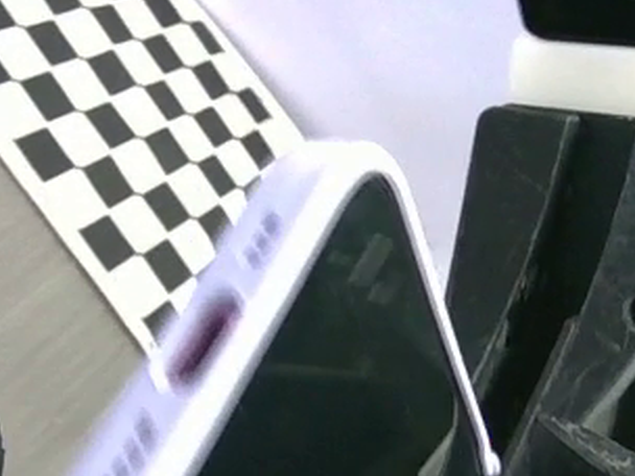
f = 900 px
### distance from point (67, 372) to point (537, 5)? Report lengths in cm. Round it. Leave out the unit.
41

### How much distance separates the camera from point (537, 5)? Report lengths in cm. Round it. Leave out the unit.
23

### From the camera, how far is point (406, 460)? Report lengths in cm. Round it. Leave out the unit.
13

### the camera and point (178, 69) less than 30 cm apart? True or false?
False

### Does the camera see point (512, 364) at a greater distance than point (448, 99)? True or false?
False

